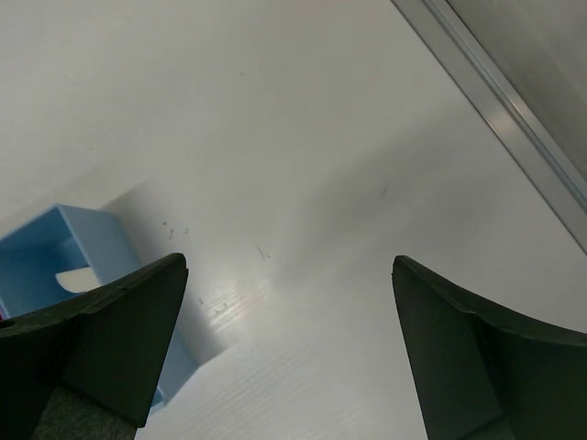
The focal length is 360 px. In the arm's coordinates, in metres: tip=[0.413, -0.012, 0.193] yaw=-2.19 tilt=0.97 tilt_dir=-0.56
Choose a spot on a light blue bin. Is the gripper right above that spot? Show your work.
Light blue bin: at (55, 247)
Spot straight below the gripper: (312, 257)
Offset right in the image ≈ -0.235 m
Offset up in the image ≈ 0.007 m
Image right, in the arm's axes = (cos(yaw), sin(yaw)) = (cos(-2.19), sin(-2.19)) = (-0.580, -0.814)
Image up, in the arm's axes = (-sin(yaw), cos(yaw)) = (0.814, -0.580)
Move = offset right × image right + offset up × image up = -0.235 × (-0.580, -0.814) + 0.007 × (0.814, -0.580) = (0.142, 0.187) m
Target = tip + move = (0.413, -0.012) + (0.142, 0.187) = (0.555, 0.175) m
Length of the move = √(0.142² + 0.187²) = 0.235 m
Lined up (within 0.02 m)? 0.235 ≥ 0.02, so no
